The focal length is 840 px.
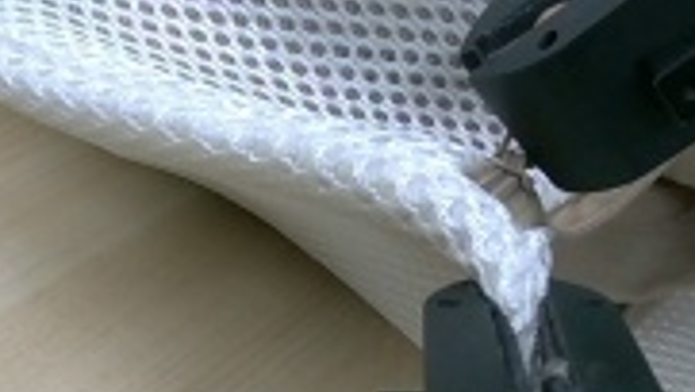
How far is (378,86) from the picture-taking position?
0.183m

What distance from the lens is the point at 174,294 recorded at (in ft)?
0.628

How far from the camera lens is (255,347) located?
7.24 inches

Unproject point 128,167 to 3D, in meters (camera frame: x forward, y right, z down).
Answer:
(0.214, -0.053, -0.006)

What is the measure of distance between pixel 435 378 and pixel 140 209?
14.1 centimetres

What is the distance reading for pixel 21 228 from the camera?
200 mm

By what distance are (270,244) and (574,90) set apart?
11.3 centimetres

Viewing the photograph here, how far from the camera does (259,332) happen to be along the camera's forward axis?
186 millimetres

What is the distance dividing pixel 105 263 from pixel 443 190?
0.122 metres

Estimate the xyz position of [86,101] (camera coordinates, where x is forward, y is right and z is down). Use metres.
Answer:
(0.136, -0.040, -0.014)

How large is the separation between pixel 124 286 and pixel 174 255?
1.3 cm

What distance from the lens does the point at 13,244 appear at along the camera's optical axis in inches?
7.77

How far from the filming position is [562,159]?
0.298 ft

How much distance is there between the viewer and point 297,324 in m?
0.188

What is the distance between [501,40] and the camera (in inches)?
4.24

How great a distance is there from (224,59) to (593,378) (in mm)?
130

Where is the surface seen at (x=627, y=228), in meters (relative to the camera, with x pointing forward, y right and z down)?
(0.171, 0.059, 0.007)
